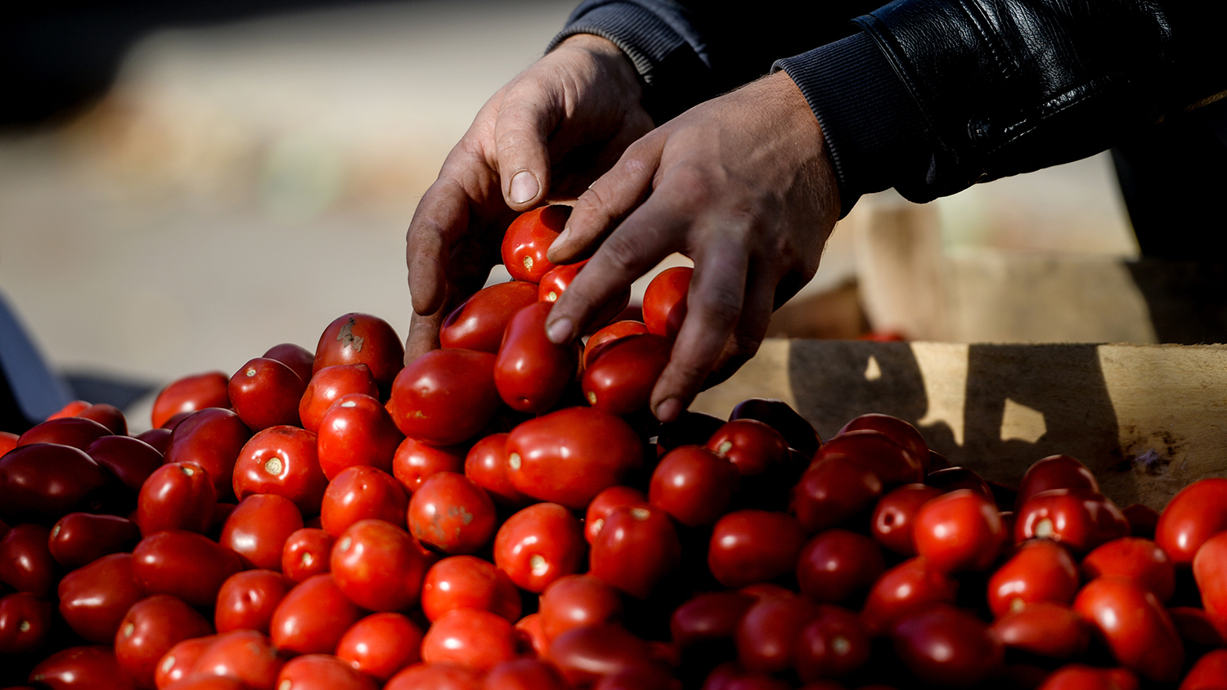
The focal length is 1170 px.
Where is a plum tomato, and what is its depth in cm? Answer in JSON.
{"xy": [572, 454], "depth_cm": 59.9}
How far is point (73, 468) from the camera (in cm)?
66.3
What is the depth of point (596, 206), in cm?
65.6
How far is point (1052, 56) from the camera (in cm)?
70.3
